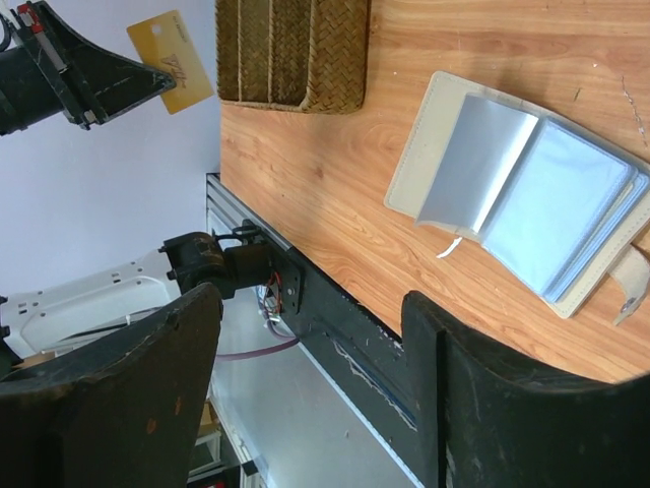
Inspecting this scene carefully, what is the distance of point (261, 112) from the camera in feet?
2.028

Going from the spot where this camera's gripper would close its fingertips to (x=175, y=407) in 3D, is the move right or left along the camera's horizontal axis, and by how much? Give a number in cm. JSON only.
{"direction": "left", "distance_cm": 3.1}

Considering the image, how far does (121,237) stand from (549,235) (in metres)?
0.778

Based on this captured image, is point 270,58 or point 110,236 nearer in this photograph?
point 270,58

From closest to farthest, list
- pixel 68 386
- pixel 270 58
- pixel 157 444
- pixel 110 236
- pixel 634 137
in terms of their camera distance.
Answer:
pixel 68 386 → pixel 157 444 → pixel 634 137 → pixel 270 58 → pixel 110 236

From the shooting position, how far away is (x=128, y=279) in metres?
0.533

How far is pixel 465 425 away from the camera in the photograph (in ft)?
0.259

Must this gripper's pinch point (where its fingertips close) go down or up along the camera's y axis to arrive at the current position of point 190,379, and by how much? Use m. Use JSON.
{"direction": "down", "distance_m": 0.019}

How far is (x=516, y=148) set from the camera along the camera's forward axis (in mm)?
277

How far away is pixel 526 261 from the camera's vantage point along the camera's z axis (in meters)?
0.281

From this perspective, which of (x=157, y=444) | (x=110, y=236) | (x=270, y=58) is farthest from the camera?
(x=110, y=236)

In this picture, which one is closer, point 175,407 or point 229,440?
point 175,407

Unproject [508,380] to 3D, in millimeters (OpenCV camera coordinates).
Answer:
(29, 21, 68)

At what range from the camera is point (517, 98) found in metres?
0.285

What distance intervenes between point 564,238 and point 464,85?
0.112 metres

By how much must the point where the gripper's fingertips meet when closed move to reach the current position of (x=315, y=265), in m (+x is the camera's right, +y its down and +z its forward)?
(-0.007, 0.011, 0.412)

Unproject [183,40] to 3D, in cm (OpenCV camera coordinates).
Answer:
(-13.7, -19.7, 41.9)

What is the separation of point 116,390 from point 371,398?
43.6 centimetres

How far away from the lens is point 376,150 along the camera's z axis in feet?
1.371

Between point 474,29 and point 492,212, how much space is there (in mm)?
130

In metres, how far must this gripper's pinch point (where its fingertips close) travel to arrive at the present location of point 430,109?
0.188

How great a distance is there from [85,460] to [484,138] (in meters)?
0.276

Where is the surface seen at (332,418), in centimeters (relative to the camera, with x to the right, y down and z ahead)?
(1.0, 22.6, 56.5)

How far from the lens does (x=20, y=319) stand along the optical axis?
0.485 metres

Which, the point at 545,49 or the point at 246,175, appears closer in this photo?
the point at 545,49

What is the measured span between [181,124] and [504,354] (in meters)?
0.813

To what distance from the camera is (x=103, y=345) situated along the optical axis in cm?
9.5
